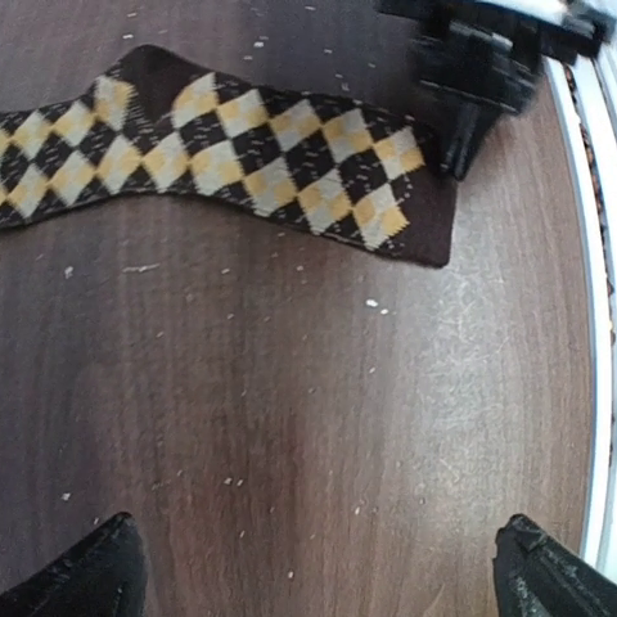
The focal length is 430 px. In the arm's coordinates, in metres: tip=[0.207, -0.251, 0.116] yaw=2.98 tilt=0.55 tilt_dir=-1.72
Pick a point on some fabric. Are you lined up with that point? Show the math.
Fabric: at (337, 167)
Spot straight below the gripper: (322, 461)
Error right in the image ≈ 0.007 m
Error up in the image ≈ 0.144 m
Image right, in the arm's axes = (cos(yaw), sin(yaw)) = (cos(2.98), sin(2.98)) = (-0.987, 0.161)
Image up, in the arm's axes = (-sin(yaw), cos(yaw)) = (-0.161, -0.987)
Move = error right × image right + error up × image up = 0.007 × (-0.987, 0.161) + 0.144 × (-0.161, -0.987) = (-0.030, -0.141) m
Target = tip + move = (0.207, -0.251) + (-0.030, -0.141) = (0.177, -0.392) m
Distance to move = √((-0.030)² + (-0.141)²) = 0.144 m
Lined up (within 0.02 m)? 0.144 ≥ 0.02, so no
